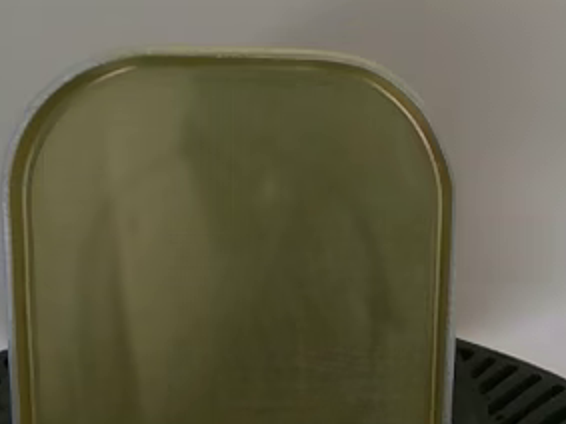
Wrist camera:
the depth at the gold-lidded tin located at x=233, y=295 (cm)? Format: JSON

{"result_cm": 9.2}

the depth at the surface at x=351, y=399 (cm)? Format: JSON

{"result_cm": 9.2}

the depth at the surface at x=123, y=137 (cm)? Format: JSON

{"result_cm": 9.3}

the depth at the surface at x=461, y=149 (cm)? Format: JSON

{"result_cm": 14.8}

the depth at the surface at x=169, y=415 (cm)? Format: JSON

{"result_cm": 9.2}

